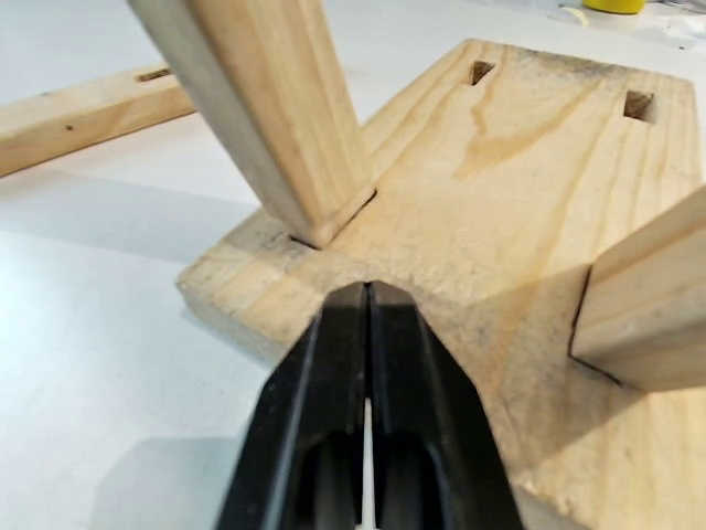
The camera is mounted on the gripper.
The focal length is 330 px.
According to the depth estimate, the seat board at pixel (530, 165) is 14.1 centimeters from the camera.
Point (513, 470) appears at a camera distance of 7.4 centimeters.
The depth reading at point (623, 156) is 14.7 centimeters.
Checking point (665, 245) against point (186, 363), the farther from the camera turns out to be point (186, 363).
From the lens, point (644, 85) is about 18.7 centimeters away.
